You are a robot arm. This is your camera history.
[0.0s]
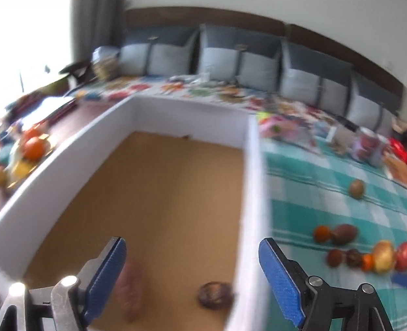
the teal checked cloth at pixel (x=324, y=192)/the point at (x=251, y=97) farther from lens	The point at (x=251, y=97).
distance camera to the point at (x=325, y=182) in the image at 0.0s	17.2 in.
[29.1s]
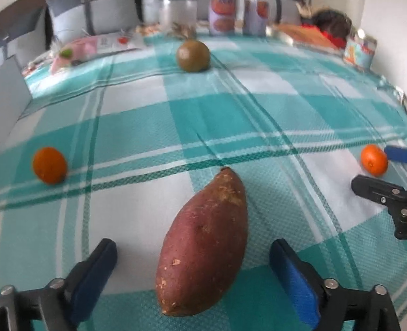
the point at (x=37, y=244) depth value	4.1 in.
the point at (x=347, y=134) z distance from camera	7.6 in.
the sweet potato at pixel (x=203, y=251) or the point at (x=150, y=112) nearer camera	The sweet potato at pixel (x=203, y=251).
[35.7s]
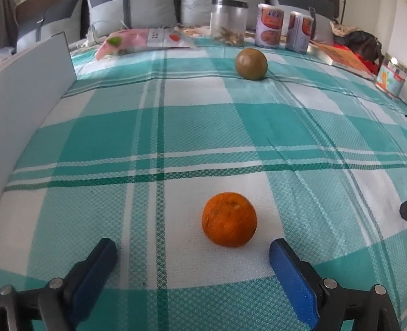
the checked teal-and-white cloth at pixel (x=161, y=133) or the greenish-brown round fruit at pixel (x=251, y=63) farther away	The greenish-brown round fruit.
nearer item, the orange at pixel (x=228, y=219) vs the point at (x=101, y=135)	The orange at pixel (x=228, y=219).
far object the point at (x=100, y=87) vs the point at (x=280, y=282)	The point at (x=100, y=87).
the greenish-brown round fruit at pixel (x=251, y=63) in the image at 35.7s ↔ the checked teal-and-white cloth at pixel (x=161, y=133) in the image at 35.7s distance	6.7 in.
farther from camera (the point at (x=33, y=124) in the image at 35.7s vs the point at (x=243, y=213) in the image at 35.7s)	The point at (x=33, y=124) in the image at 35.7s.
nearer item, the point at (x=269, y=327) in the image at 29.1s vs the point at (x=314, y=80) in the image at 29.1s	The point at (x=269, y=327) in the image at 29.1s.
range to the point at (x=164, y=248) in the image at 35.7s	4.4 in.
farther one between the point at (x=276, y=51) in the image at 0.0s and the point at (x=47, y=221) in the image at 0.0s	The point at (x=276, y=51) in the image at 0.0s.
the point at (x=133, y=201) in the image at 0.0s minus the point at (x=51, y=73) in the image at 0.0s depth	-34.2 in.
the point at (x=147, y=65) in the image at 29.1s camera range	11.4 in.
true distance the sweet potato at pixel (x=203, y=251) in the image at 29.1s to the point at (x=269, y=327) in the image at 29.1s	2.5 in.
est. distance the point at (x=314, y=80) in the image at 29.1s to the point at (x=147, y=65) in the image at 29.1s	10.9 in.
